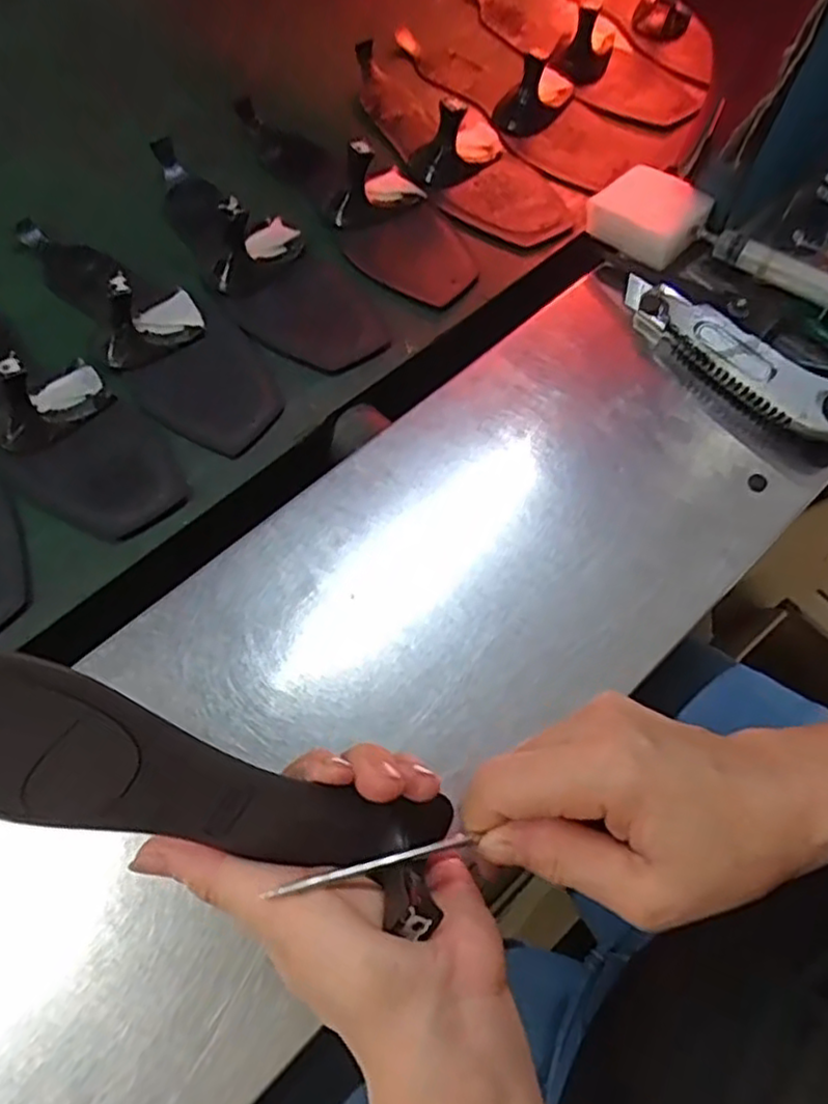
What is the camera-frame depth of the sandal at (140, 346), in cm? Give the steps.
Edges: (23, 219), (262, 436)
Actual size across the line of sight ≈ 20.1 cm
Apparent size = √((262 − 23)² + (436 − 219)²) = 323 px
Focal length ≈ 700 px
Distance from the camera = focal length × actual size ÷ apparent size = 700 × 20.1 ÷ 323 = 43.6 cm
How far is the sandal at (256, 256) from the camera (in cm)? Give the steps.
Edges: (149, 144), (373, 357)
Actual size across the line of sight ≈ 20.5 cm
Apparent size = √((373 − 149)² + (357 − 144)²) = 309 px
Distance from the camera = focal length × actual size ÷ apparent size = 700 × 20.5 ÷ 309 = 46.4 cm
